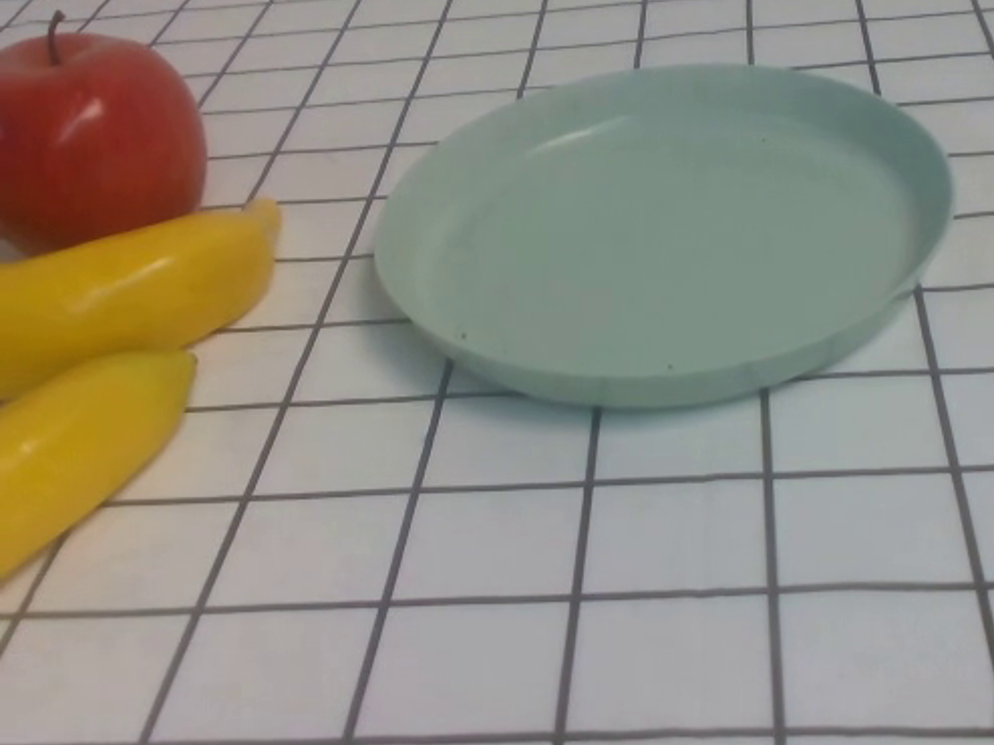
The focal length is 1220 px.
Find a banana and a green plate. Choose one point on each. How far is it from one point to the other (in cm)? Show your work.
Banana: pixel (153, 286), depth ≈ 38.4 cm
Green plate: pixel (669, 236), depth ≈ 42.4 cm
Offset in the image plane ≈ 16.3 cm
Depth offset = 42.4 - 38.4 = 4.0 cm
Distance = sqrt(offset in the image plane^2 + depth offset^2) = sqrt(16.3^2 + 4.0^2) = 16.8 cm
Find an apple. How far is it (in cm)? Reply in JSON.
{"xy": [101, 121], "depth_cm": 41.6}
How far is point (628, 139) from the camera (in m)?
0.480
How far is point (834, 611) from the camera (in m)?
0.295
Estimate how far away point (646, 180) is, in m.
0.456
